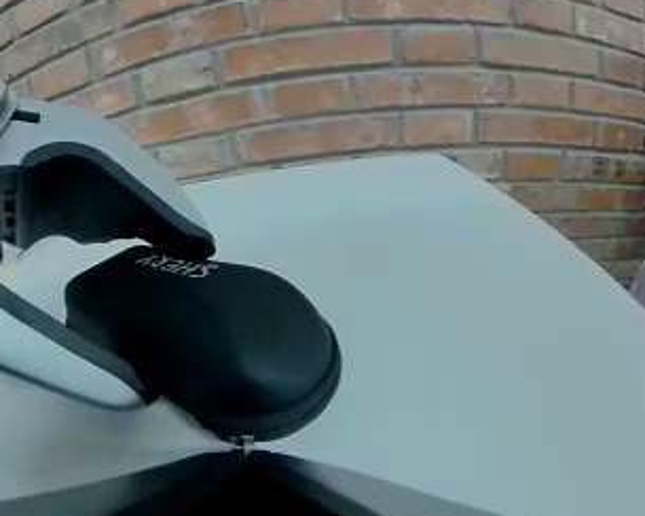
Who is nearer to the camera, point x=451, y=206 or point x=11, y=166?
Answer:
Point x=11, y=166
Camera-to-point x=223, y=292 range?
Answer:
11.6 cm
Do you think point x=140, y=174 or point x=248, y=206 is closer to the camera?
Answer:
Point x=140, y=174
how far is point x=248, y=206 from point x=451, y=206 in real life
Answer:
21.6 cm
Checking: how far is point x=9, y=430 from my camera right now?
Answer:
11.6 cm
